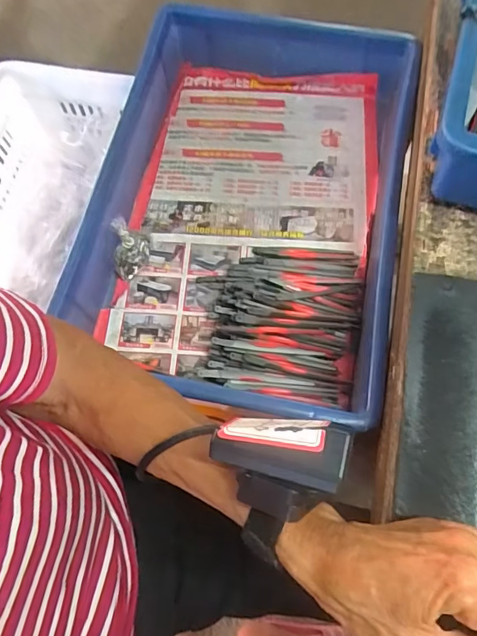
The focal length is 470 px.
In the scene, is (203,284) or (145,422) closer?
(145,422)

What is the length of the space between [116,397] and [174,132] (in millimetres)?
364

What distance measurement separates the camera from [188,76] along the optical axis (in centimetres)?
56.6

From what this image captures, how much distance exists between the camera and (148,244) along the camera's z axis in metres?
0.484

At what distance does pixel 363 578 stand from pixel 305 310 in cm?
25.1

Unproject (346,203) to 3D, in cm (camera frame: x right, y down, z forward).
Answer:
(11.6, -12.2, 50.2)

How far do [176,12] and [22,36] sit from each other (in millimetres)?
1034

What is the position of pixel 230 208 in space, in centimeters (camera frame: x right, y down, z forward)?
(-0.8, -11.6, 50.8)

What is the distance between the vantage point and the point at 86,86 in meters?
0.603

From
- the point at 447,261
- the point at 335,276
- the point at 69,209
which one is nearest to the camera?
the point at 447,261

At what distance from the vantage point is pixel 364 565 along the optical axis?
8.36 inches

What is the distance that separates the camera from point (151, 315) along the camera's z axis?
0.465 m

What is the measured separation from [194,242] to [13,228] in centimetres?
28.6

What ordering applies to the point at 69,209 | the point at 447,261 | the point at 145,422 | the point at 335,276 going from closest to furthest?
the point at 145,422
the point at 447,261
the point at 335,276
the point at 69,209

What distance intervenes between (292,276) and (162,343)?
0.142 metres

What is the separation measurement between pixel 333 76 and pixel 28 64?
1.220 feet

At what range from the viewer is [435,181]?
37.0cm

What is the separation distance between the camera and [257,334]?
416 mm

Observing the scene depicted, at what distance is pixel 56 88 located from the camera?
618mm

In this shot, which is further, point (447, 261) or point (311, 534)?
point (447, 261)

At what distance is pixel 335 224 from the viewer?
0.497m

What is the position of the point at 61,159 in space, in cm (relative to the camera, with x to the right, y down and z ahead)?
(-23.5, -21.0, 64.4)
